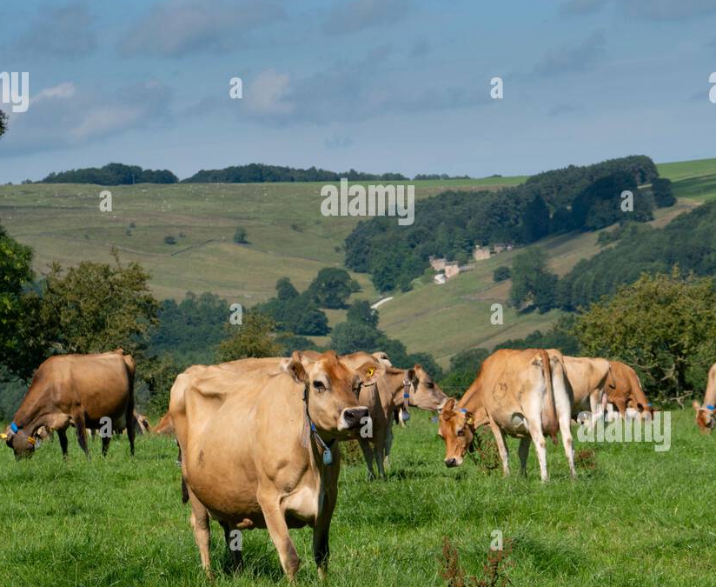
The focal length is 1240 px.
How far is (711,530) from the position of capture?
14.4m

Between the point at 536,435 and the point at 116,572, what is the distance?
936 centimetres

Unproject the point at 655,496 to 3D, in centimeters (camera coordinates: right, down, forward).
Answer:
(395, 270, 1652)

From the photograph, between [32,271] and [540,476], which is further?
[32,271]

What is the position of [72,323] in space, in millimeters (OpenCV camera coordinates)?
(-14467, 1489, 62884)

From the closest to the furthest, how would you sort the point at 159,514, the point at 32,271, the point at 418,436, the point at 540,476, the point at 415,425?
the point at 159,514 < the point at 540,476 < the point at 418,436 < the point at 415,425 < the point at 32,271

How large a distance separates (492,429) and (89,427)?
9.75 m

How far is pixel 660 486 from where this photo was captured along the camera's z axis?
685 inches

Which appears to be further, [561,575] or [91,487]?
[91,487]

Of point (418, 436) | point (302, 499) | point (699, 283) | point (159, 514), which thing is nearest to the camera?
point (302, 499)

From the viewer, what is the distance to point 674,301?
6076 cm

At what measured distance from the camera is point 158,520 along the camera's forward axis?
53.2 feet

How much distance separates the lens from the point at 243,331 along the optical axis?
6913 centimetres

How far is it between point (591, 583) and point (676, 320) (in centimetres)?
4965

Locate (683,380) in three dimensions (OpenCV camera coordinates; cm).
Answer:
(1654, 441, 6292)

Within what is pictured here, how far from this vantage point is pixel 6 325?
4660 centimetres

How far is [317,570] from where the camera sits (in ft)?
34.9

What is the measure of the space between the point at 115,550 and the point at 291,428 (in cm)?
304

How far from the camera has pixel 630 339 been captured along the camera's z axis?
198 ft

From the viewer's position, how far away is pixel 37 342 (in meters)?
55.9

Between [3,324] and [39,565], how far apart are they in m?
36.1

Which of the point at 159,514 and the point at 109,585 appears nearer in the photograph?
the point at 109,585

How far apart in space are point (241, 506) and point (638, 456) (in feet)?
42.4
